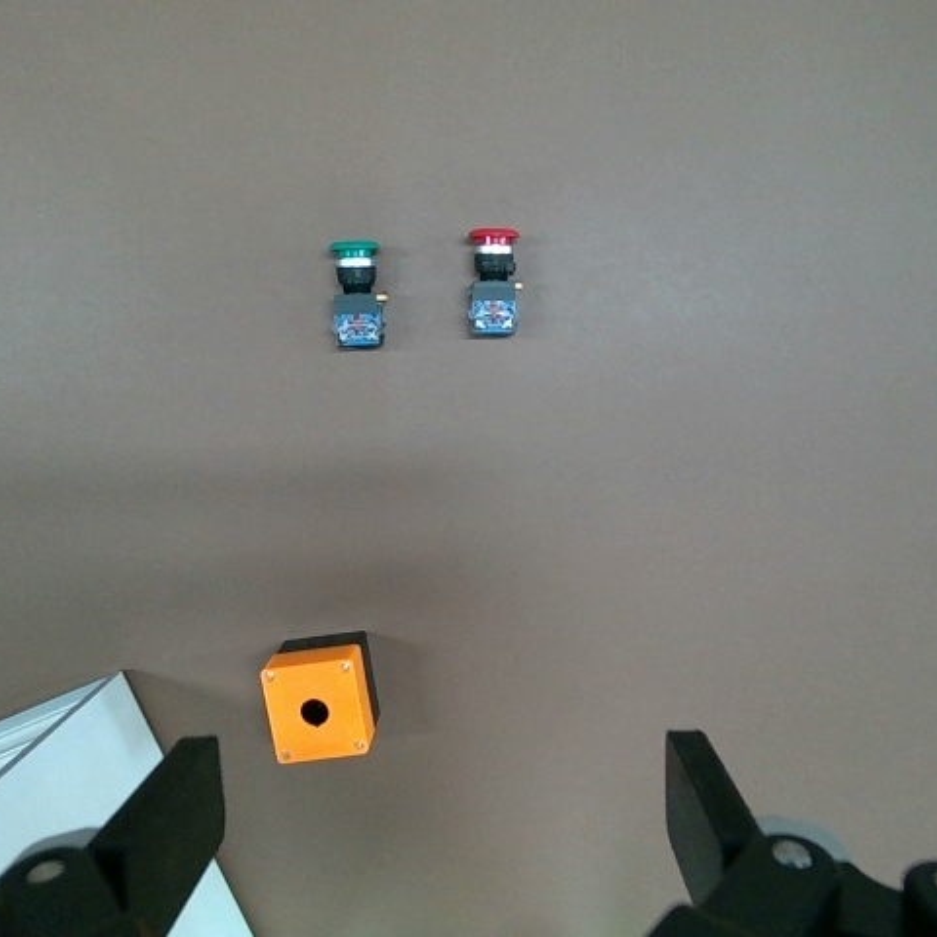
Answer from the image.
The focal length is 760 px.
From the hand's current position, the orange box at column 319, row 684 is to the left.
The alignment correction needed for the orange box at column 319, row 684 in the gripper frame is 119 millimeters to the left and 149 millimeters down.
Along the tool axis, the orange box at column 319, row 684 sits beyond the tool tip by 397 millimeters.
